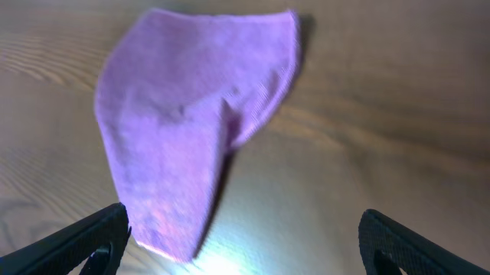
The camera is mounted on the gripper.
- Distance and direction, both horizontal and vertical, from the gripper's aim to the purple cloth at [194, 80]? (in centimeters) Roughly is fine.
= left: 6, up: 1
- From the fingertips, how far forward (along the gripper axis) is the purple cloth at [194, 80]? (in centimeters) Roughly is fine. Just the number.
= 24
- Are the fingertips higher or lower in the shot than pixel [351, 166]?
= lower
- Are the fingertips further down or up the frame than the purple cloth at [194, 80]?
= down
